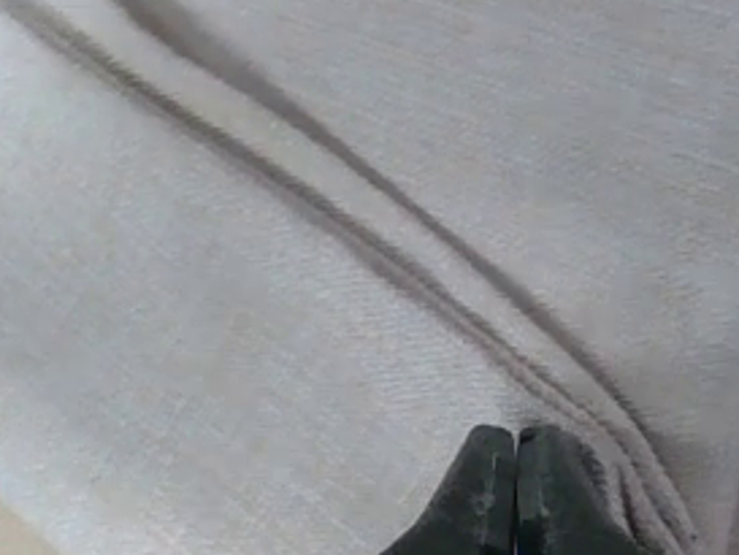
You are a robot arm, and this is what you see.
Can you tell how far point (669, 331) is from the camera, in centimetres? Round it. Answer in a sentence. -> That's 15 cm.
I want to know how far point (39, 483) is from point (469, 361). Give it in centimetres. Round it. Tell me briefly. -> Looks like 9 cm.
Tell me how far it is between point (475, 223) and point (180, 14). Give it in centimetres. Round it. Tell me briefly. -> Best guess: 6 cm.
Straight-line distance, point (669, 331) to point (69, 25), in centimetres? Round it. Tell me briefly. -> About 11 cm apart.
What's the distance to point (180, 14) from the camera position, in centimetres? Round it. Answer in a sentence. -> It's 19 cm away.
what depth is point (69, 25) at
Give it in centimetres. Round it. Answer in a sentence. -> That's 20 cm.
Is the separation between point (702, 469) and the camera under 10 cm? Return a boolean. -> False
